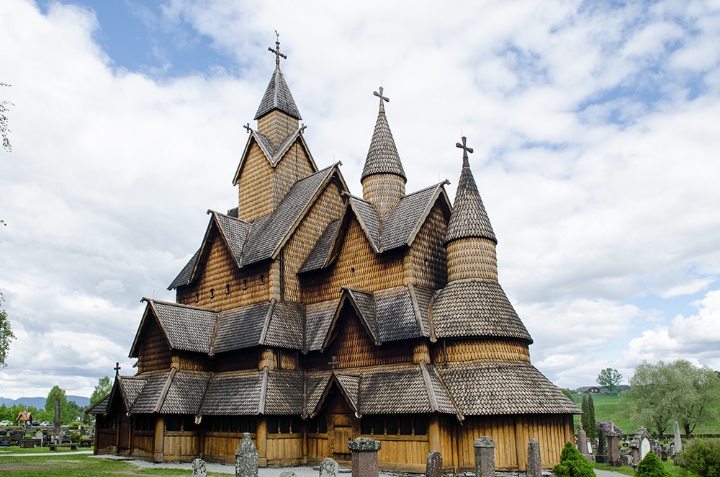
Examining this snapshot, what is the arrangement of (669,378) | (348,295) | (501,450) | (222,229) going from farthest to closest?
1. (669,378)
2. (222,229)
3. (348,295)
4. (501,450)

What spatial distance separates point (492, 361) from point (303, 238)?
34.9 ft

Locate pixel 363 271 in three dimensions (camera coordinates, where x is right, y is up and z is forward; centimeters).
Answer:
(13, -136, 2539)

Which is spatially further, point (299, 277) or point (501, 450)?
point (299, 277)

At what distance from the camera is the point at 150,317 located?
27609 mm

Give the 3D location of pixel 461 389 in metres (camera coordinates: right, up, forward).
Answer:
(3.43, -5.11, 20.80)

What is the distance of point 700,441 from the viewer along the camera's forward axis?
17781mm

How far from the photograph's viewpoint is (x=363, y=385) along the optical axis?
22609 millimetres

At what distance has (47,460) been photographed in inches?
962

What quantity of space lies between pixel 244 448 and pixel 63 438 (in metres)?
33.6

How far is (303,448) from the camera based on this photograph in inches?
944

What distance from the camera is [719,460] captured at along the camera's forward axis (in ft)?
55.3

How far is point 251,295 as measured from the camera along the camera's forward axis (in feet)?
89.4

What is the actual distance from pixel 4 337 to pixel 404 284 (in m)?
28.7

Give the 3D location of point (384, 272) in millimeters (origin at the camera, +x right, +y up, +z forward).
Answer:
(997, -1372, 24609)

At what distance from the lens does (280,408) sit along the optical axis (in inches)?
915

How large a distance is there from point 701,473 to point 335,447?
11877 mm

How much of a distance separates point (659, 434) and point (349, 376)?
36048 mm

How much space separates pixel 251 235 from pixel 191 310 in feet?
14.8

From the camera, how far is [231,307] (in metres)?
28.2

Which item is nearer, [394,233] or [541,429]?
[541,429]

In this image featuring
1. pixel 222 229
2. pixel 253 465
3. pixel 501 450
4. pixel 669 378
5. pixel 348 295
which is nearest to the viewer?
pixel 253 465

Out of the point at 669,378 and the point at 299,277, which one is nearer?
the point at 299,277
